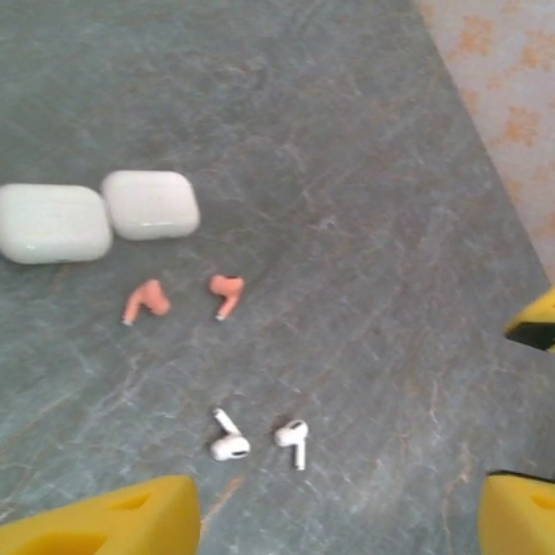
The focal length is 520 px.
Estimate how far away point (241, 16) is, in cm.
46.3
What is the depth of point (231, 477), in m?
0.323
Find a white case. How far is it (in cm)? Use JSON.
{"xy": [41, 223], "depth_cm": 27.7}
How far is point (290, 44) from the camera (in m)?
0.496
